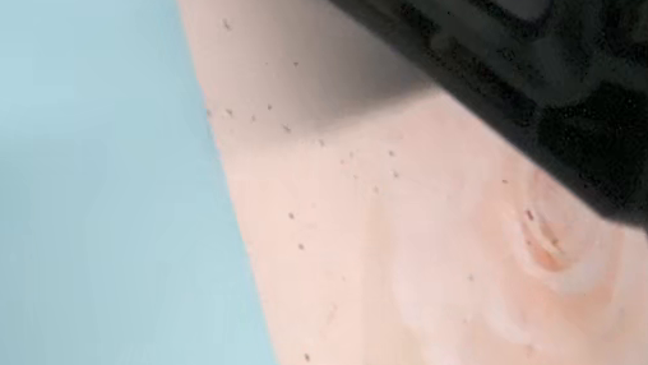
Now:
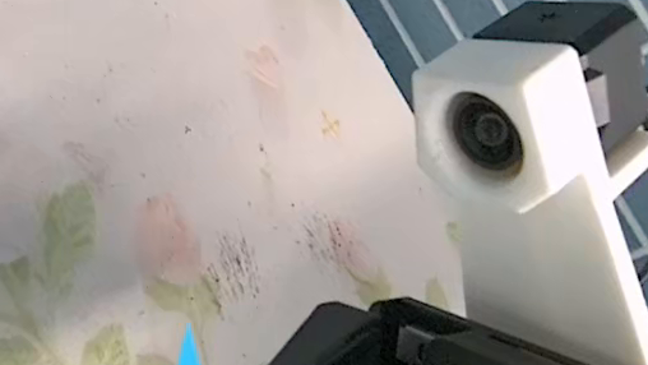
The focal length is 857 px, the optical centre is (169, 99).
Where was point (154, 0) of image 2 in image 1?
out of view
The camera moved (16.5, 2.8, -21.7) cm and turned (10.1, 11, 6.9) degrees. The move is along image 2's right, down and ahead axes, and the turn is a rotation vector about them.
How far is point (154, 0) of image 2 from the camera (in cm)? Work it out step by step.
Match in image 1: out of view, so can't triangulate
Depth ≈ 53.5 cm
